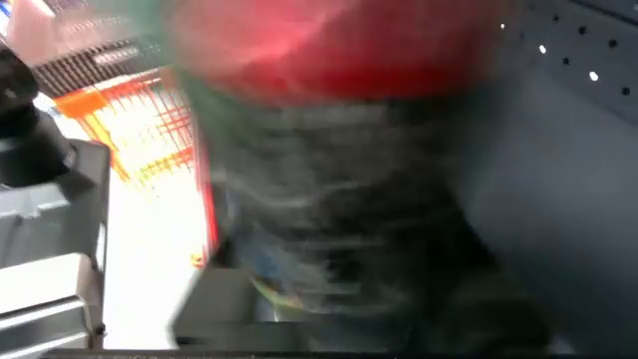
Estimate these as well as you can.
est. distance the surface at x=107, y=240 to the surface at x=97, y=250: 0.020 m
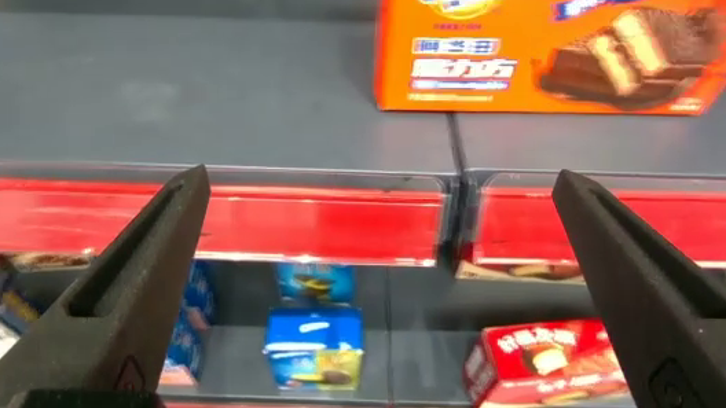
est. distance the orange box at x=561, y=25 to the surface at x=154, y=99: 0.217 m
